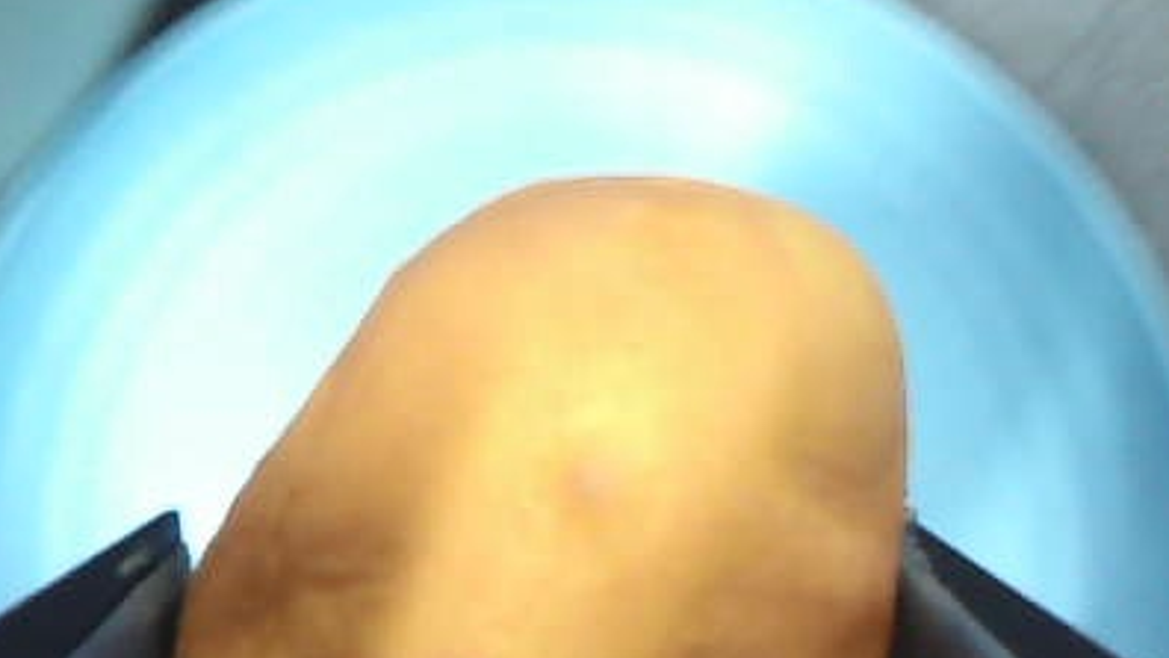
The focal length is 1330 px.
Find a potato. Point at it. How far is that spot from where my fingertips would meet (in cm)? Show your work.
Where the fingertips would meet: at (524, 547), depth ≈ 13.4 cm
Potato: at (544, 606), depth ≈ 8.9 cm
Ahead = object depth - fingertip depth = 8.9 - 13.4 = -4.5 cm
Right of the fingertips ≈ 0.1 cm
Down from the fingertips ≈ -0.5 cm
Straight-line distance = sqrt(ahead^2 + right^2 + down^2) = sqrt((-4.5)^2 + 0.1^2 + (-0.5)^2) = 4.5 cm
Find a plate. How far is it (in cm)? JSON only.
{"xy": [1031, 326], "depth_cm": 21.5}
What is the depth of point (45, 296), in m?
0.23
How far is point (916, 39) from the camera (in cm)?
21.4
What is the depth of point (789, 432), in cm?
10.1
